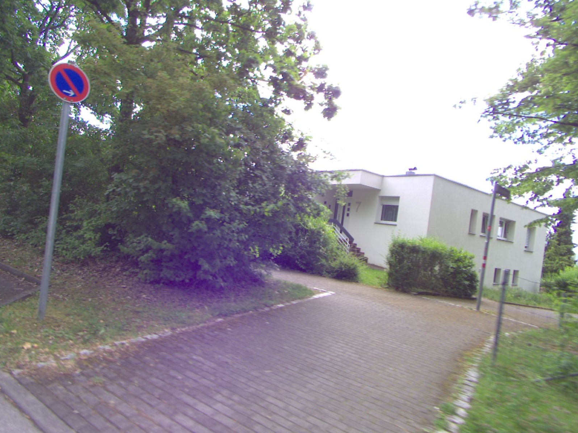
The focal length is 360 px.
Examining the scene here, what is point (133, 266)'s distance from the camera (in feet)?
22.0

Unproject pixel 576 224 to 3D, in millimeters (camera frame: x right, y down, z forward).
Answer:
(32585, 928, 41888)

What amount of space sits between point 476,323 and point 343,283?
11.3 ft

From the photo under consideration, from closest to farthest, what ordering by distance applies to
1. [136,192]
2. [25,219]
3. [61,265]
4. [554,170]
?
[136,192], [61,265], [25,219], [554,170]

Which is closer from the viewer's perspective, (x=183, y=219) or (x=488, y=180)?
(x=183, y=219)

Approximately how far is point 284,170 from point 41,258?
5211mm

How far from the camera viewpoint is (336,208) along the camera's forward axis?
63.8 ft

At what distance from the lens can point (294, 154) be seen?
26.1 feet

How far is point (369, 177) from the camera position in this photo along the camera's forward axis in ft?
53.2

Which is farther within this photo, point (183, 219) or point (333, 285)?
point (333, 285)

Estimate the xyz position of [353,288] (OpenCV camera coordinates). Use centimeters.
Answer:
(161, 174, 896)

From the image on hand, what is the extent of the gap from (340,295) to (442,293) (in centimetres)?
395

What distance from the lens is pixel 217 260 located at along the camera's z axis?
5664 mm

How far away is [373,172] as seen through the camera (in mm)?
16224

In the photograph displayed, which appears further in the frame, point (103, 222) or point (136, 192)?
point (103, 222)

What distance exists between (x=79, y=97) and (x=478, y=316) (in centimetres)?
820

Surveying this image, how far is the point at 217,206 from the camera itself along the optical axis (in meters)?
5.58

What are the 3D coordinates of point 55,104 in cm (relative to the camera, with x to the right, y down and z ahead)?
(-581, -267, 869)

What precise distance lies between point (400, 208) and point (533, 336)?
31.6 ft

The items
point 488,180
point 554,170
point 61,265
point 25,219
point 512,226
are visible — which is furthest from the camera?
point 512,226

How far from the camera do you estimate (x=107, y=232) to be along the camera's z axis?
7665 mm

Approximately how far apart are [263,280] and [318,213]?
1901mm

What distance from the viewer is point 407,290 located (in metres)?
9.42
